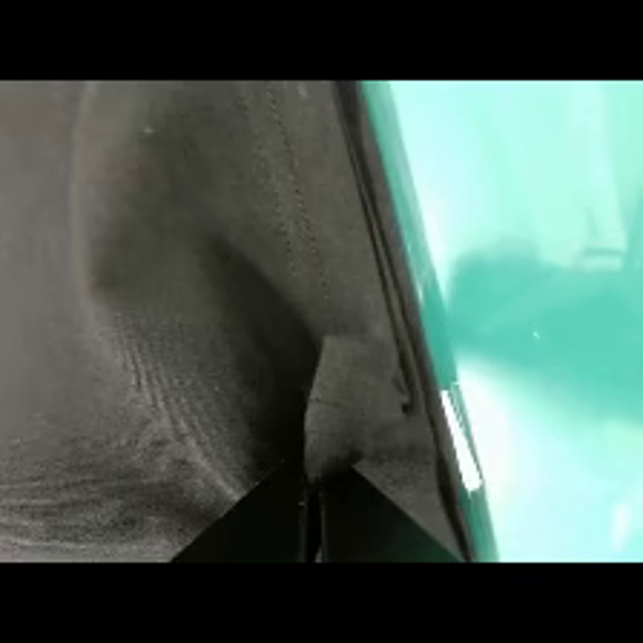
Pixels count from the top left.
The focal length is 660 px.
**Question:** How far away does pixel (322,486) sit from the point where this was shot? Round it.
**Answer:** 14 cm

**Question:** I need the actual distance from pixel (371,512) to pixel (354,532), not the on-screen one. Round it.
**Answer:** 1 cm

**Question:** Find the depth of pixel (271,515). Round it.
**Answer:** 12 cm

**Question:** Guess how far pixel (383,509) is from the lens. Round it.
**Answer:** 12 cm

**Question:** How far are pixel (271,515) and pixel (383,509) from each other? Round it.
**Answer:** 2 cm

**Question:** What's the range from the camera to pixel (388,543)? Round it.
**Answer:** 11 cm

